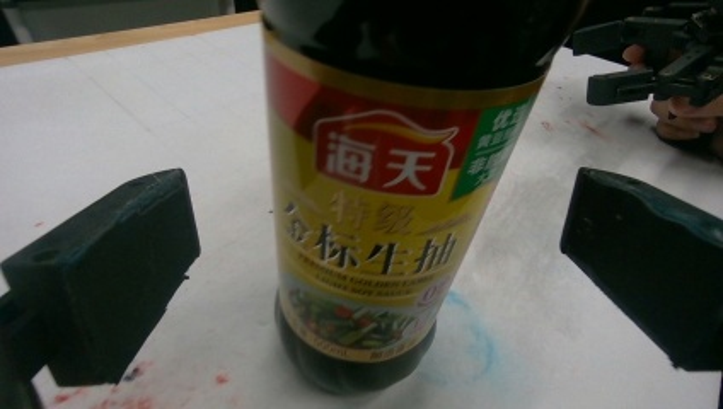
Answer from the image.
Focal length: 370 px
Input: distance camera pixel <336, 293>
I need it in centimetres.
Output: 12.4 centimetres
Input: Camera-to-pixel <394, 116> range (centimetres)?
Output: 8.4 centimetres
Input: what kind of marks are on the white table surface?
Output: red and blue smudges
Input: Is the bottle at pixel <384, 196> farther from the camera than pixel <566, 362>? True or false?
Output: false
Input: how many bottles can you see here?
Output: there's just one bottle.
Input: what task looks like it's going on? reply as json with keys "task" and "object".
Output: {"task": "positioning a gripper around an item, probably to grasp it", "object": "soy sauce bottle"}
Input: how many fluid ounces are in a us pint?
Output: 16 fluid ounces
